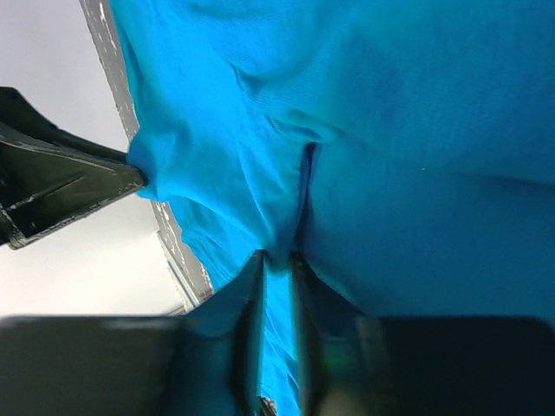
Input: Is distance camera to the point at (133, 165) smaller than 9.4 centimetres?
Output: no
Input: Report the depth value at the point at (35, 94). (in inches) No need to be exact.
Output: about 17 inches
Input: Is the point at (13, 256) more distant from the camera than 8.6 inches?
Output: yes
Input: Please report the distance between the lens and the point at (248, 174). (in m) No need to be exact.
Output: about 0.14 metres
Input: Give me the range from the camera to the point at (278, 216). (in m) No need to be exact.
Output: about 0.13 metres
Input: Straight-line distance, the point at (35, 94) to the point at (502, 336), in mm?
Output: about 545 millimetres
